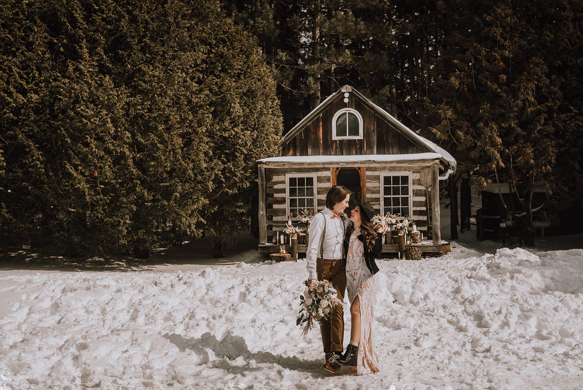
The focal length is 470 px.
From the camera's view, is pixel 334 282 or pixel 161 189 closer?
pixel 334 282

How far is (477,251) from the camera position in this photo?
637 inches

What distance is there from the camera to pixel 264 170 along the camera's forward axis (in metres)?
14.8

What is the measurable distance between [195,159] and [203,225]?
8.66 feet

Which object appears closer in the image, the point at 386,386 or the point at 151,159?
the point at 386,386

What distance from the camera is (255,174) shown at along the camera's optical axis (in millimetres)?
14953

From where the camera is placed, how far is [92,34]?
12.3 m

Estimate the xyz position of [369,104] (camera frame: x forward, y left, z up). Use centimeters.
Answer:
(1504, -250, 287)

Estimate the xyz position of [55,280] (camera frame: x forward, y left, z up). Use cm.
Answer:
(939, 469, -170)

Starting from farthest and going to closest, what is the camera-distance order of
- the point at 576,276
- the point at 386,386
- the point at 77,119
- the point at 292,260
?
the point at 292,260
the point at 77,119
the point at 576,276
the point at 386,386

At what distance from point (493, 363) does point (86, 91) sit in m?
10.6

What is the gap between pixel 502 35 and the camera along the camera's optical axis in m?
17.0

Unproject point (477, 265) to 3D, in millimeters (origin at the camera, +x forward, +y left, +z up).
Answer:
(9453, -3726, -1417)

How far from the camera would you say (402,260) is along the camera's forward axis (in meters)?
13.2

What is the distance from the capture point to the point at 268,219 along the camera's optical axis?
603 inches

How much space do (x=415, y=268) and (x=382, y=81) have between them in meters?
15.2

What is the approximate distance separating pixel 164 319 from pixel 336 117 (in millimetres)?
9750

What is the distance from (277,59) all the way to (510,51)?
941cm

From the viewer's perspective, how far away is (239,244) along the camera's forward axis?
19938mm

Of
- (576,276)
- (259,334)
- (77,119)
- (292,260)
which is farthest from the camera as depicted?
(292,260)

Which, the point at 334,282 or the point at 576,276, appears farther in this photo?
the point at 576,276

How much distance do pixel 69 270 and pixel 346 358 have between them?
31.5 feet

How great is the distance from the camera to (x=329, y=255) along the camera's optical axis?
211 inches
